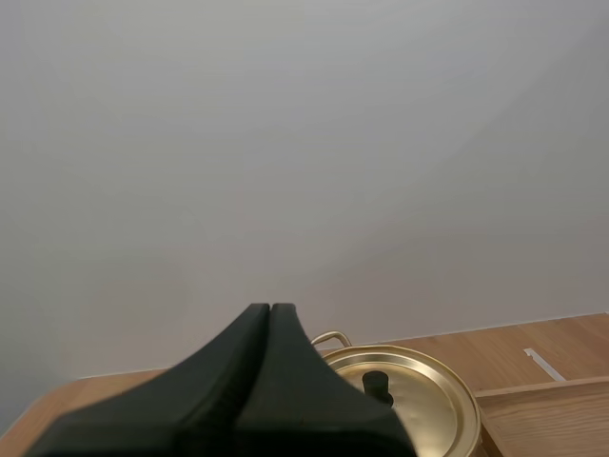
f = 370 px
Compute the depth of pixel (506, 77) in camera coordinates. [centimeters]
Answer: Estimated at 45.2 cm.
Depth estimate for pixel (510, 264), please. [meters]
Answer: Around 0.527 m.
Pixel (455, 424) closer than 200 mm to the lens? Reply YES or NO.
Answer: NO.
